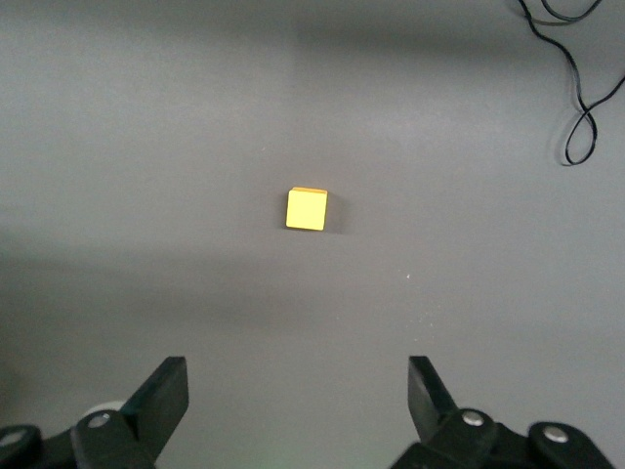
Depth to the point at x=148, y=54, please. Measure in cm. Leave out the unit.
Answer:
52.4
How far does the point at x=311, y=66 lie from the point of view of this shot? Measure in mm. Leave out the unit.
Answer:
519
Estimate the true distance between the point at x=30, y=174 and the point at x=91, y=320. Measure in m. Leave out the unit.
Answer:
0.243
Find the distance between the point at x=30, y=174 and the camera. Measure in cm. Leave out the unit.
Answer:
56.3
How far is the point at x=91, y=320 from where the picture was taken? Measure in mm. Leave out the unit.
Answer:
606
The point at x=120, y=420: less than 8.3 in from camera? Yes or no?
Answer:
Yes.
